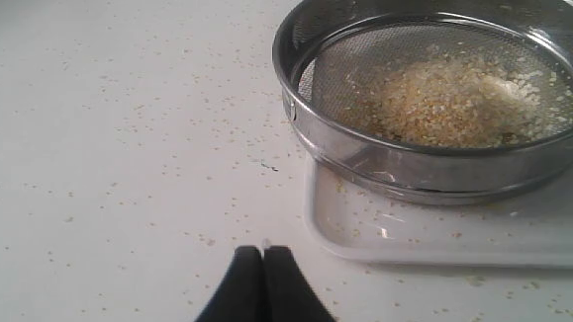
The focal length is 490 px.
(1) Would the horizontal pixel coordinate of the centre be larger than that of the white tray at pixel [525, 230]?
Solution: no
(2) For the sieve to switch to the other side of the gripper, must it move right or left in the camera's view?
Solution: left
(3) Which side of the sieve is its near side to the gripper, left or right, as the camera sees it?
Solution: left
